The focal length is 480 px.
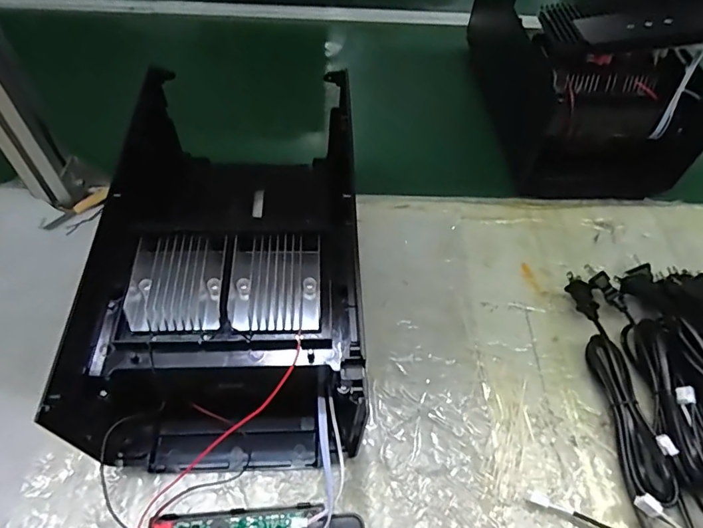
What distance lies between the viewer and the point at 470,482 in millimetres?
394

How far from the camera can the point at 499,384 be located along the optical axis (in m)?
0.441

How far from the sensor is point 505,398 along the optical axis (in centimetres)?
43.3

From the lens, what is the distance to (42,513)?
14.50 inches

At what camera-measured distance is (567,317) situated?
1.589ft

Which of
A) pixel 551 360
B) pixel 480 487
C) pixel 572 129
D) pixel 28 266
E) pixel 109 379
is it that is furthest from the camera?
pixel 572 129

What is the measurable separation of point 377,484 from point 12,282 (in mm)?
426

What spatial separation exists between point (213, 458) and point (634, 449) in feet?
1.146

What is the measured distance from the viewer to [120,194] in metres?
0.386

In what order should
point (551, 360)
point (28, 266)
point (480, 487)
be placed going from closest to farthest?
point (480, 487) → point (551, 360) → point (28, 266)

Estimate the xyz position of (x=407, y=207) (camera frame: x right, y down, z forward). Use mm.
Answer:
(66, -66, 563)

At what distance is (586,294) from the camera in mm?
479

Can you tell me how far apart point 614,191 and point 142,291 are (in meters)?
0.566

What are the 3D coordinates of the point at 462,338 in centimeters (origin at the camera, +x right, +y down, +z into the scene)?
(10.7, 7.2, 46.7)

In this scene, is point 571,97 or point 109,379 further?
point 571,97

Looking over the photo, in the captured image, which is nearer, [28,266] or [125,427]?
[125,427]

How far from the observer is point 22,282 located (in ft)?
1.671

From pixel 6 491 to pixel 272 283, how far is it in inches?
10.33

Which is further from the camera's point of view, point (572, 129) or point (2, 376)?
point (572, 129)

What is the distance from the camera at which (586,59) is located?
0.535m

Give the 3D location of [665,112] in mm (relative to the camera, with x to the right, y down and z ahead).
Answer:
(367, -177, 563)

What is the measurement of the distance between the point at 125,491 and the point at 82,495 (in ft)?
0.114

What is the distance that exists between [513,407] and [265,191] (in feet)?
1.151
